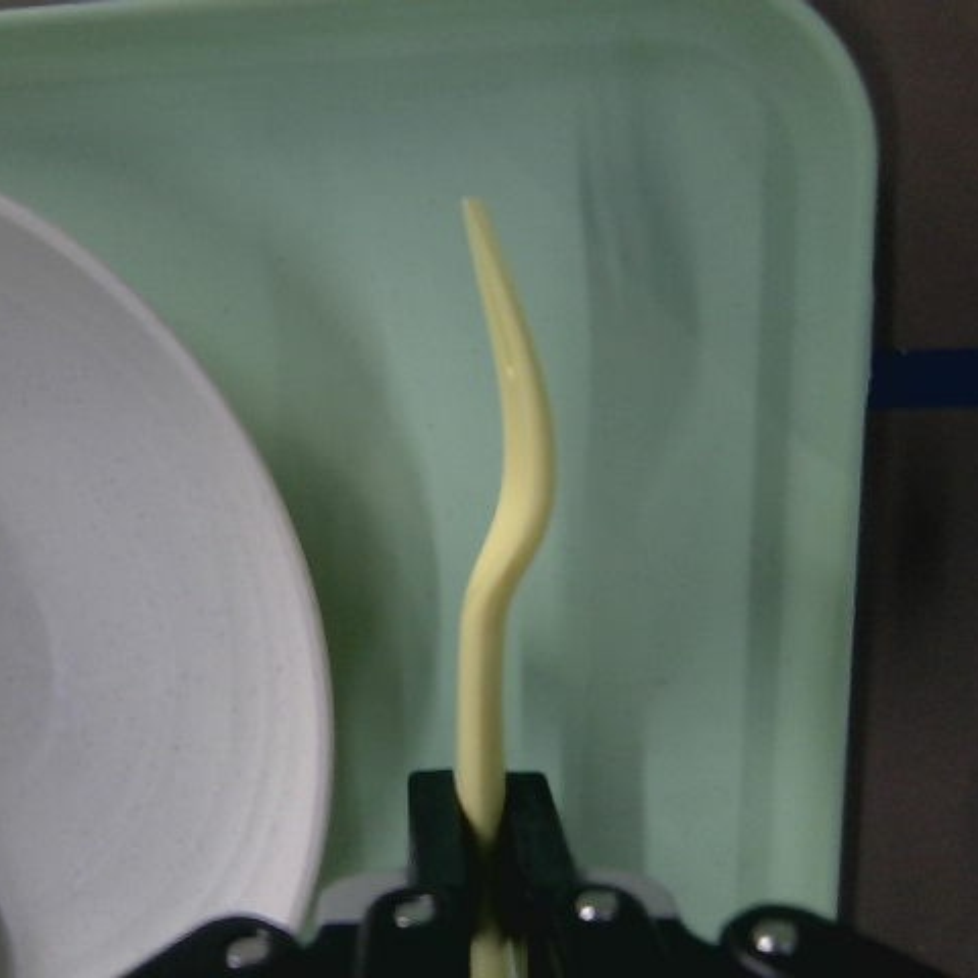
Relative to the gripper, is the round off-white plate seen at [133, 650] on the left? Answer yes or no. Yes.
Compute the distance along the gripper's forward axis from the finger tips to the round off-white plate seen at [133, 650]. Approx. 2.9 cm.
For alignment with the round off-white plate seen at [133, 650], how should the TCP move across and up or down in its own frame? Left by 6.6 cm, then up by 2.3 cm.
